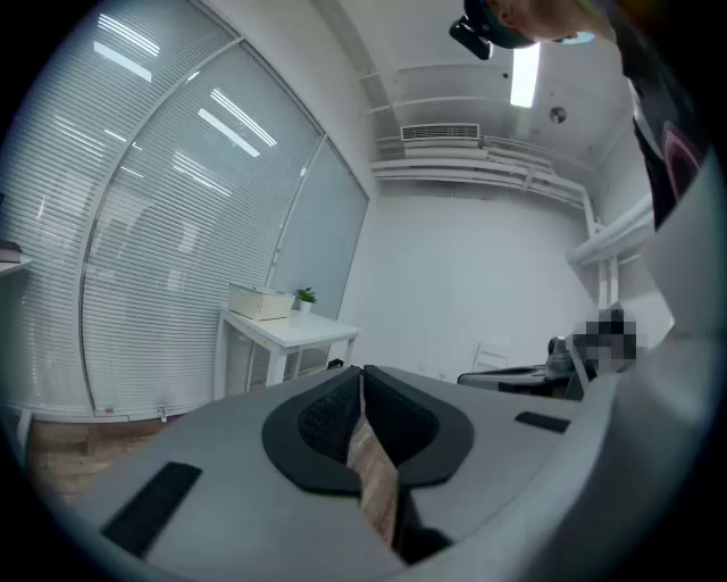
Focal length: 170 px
| measured depth of the table @ (x=298, y=332) | 76 cm. |
| distance between the basket @ (x=259, y=301) and the table @ (x=298, y=332) | 23 cm. |
| closer to viewer the spot at pixel (x=344, y=306) vs the spot at pixel (x=251, y=146) | The spot at pixel (x=251, y=146). |
| the basket @ (x=259, y=301) depth from viewpoint | 73 cm. |
